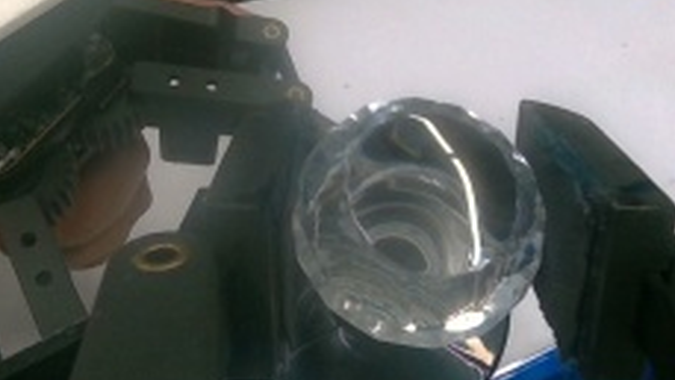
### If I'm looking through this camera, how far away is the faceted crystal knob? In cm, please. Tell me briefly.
The depth is 9.1 cm.

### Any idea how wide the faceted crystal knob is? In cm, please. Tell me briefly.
Looks like 3.4 cm.

